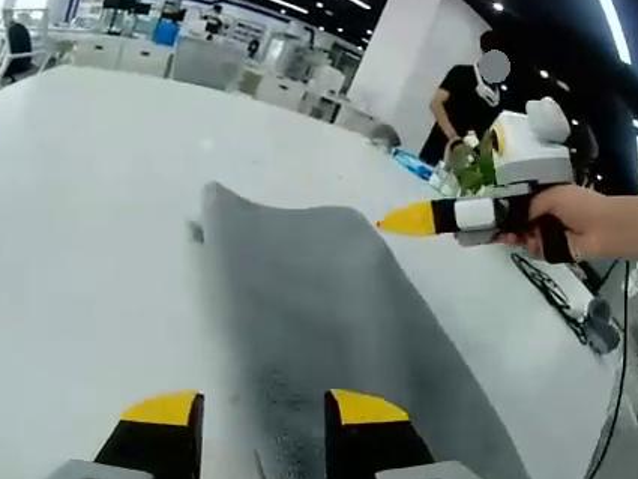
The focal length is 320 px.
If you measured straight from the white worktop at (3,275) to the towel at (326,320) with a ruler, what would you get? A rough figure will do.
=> 230 millimeters
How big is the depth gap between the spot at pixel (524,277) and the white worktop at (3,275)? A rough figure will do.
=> 519 millimeters
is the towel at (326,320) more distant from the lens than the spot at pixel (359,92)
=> No
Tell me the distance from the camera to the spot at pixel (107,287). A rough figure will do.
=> 165 millimeters
